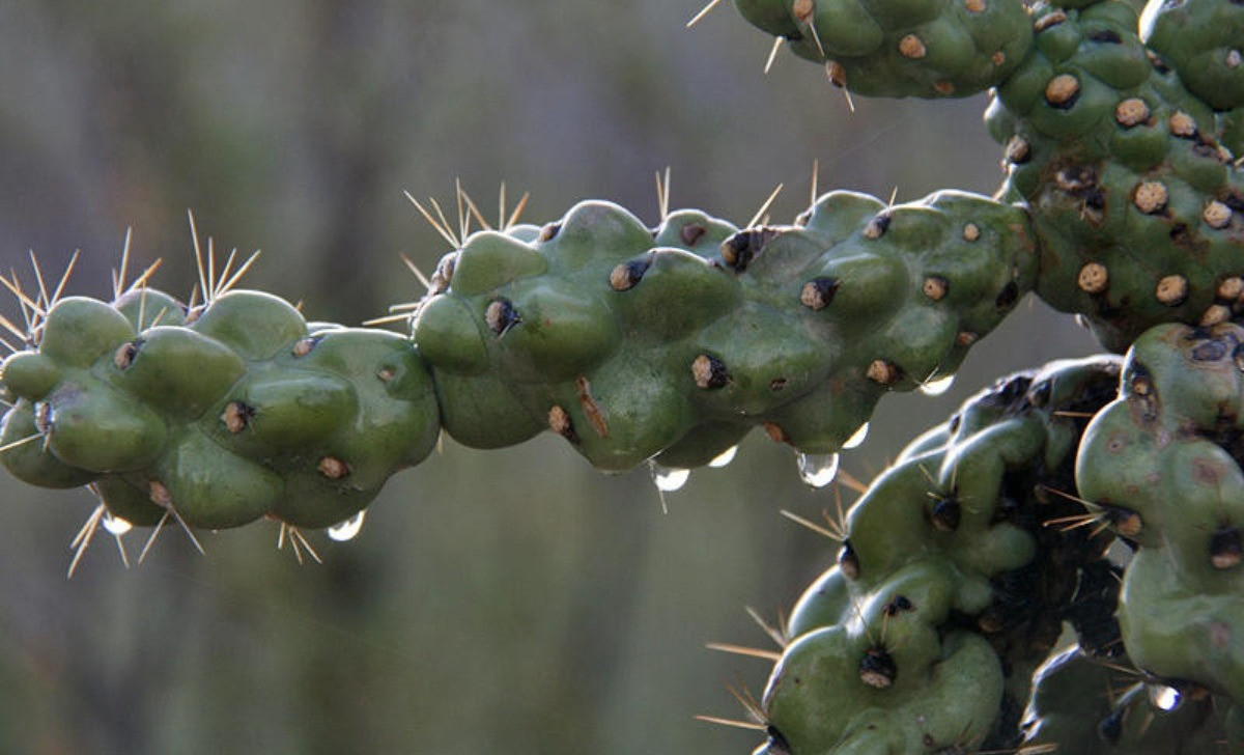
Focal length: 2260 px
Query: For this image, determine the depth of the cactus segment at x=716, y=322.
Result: 11.1 inches
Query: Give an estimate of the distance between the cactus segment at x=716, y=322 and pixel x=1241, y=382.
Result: 2.5 inches
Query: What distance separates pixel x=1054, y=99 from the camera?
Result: 11.7 inches
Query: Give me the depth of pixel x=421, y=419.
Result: 11.0 inches
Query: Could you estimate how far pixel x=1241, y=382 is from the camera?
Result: 10.7 inches
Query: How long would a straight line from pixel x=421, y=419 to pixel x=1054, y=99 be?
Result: 3.7 inches
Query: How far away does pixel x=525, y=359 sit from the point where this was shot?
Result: 10.8 inches
